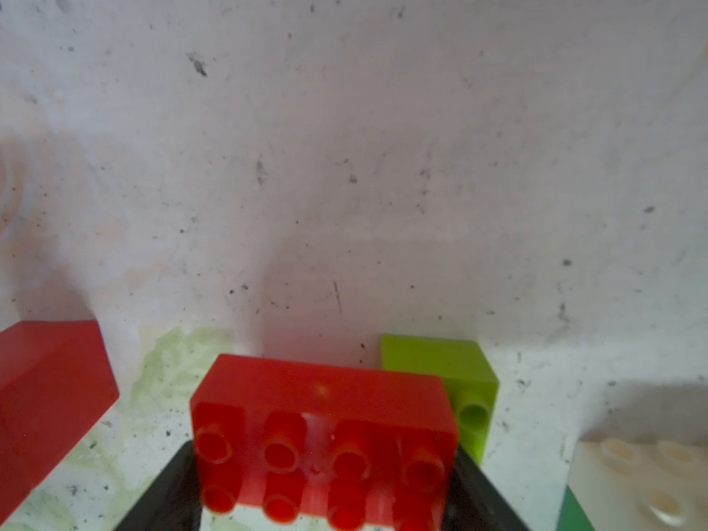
The lime green brick at column 446, row 358: which way does the wide red lego brick at column 334, row 443 have to move to get there, right or left?
right

in the photo, does the lime green brick at column 446, row 358 have to go down or up to get to the wide red lego brick at column 334, row 443?
down

